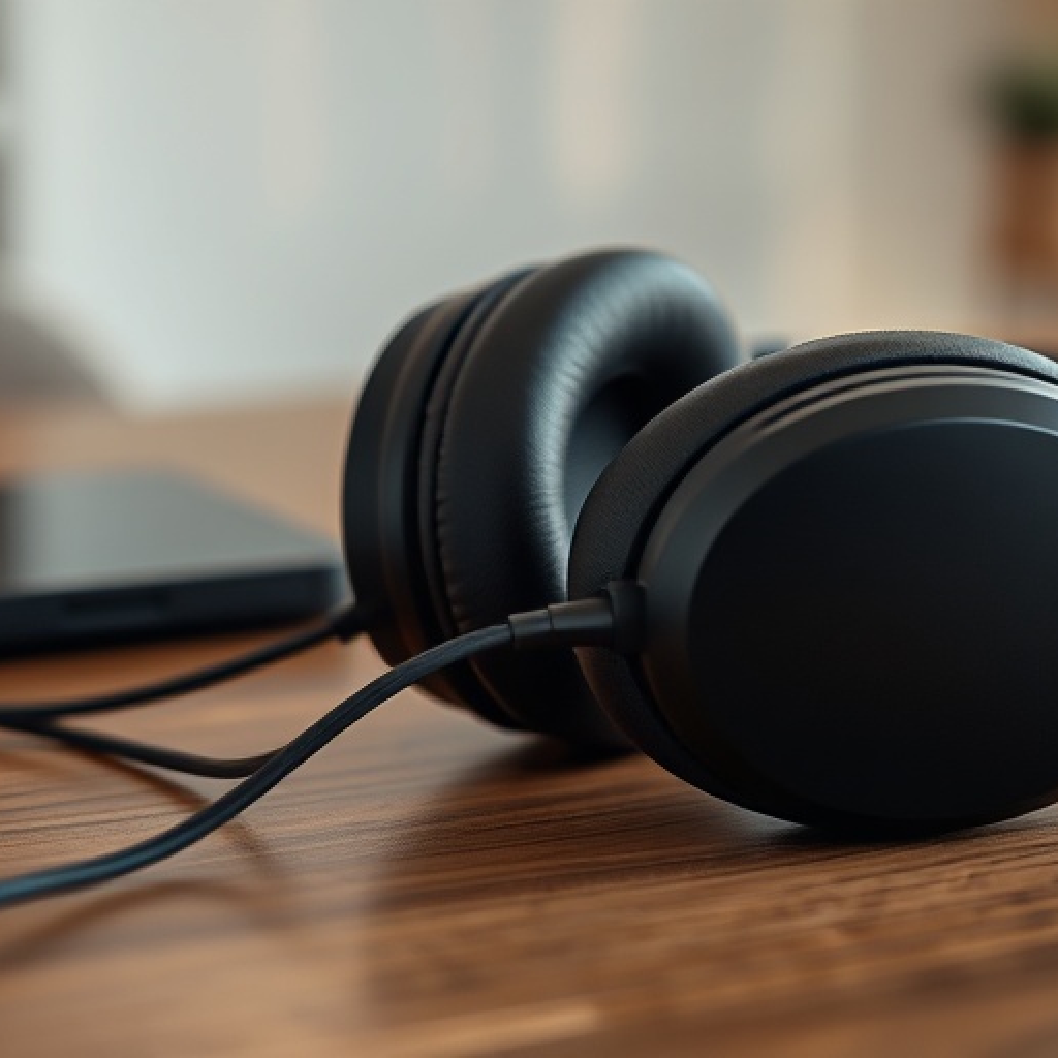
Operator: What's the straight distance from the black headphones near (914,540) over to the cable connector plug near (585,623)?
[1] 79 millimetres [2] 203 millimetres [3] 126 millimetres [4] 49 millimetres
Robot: 4
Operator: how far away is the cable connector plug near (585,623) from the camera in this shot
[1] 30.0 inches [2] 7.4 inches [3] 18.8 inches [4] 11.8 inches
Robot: 3
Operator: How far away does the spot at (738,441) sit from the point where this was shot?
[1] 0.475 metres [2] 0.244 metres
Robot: 1
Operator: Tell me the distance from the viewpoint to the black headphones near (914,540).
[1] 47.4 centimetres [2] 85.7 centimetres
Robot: 1
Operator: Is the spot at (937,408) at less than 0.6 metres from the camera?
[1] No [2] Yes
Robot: 2
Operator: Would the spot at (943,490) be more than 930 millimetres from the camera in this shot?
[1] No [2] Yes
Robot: 1
